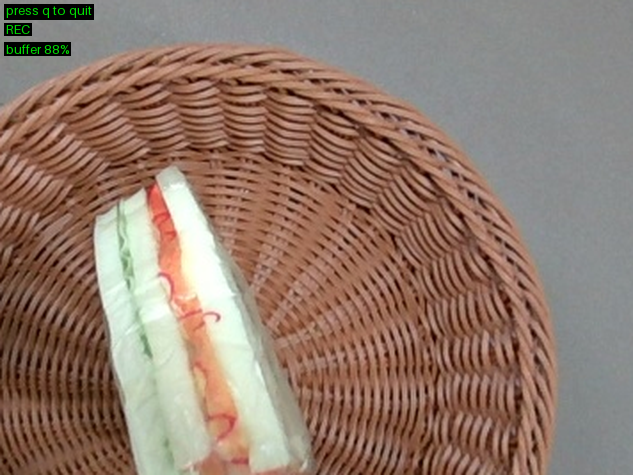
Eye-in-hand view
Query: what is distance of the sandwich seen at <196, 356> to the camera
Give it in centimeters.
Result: Roughly 22.9 cm
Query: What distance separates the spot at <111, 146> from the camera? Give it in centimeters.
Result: Roughly 30.2 cm
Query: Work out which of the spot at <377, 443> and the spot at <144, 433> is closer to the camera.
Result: The spot at <144, 433>
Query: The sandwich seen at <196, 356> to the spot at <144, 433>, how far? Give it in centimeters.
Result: Roughly 3.1 cm
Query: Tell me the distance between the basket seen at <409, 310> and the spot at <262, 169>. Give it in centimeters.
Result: Roughly 9.6 cm
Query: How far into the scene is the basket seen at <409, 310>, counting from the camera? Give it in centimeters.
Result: Roughly 33.3 cm
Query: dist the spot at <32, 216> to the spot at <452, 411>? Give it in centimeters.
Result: Roughly 21.6 cm
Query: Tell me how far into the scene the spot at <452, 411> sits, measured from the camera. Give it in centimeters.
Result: Roughly 32.8 cm
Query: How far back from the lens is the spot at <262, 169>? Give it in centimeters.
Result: Roughly 32.4 cm
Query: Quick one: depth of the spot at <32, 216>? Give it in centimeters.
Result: Roughly 30.6 cm
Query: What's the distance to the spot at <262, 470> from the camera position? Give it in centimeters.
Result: Roughly 20.7 cm
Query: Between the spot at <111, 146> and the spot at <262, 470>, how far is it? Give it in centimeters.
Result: Roughly 16.5 cm
